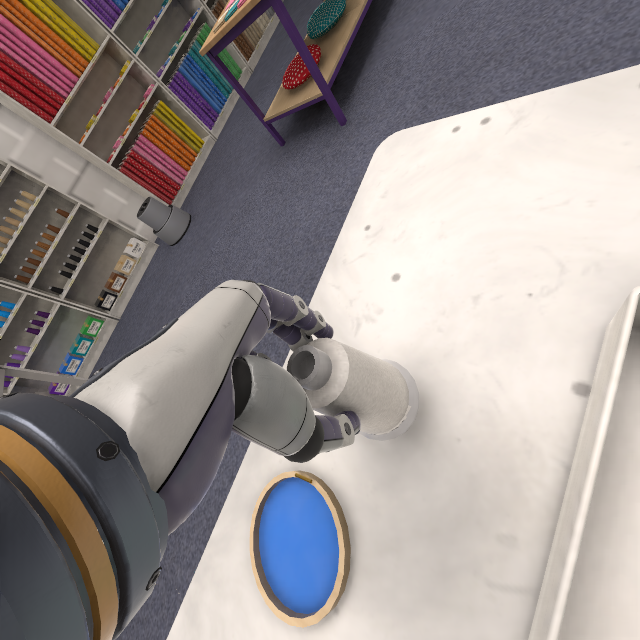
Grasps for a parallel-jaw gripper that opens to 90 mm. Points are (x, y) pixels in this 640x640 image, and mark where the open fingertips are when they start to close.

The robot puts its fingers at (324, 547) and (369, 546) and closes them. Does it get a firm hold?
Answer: Yes

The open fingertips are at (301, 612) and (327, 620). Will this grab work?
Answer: No

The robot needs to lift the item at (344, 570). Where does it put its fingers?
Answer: [[309, 595], [318, 638]]

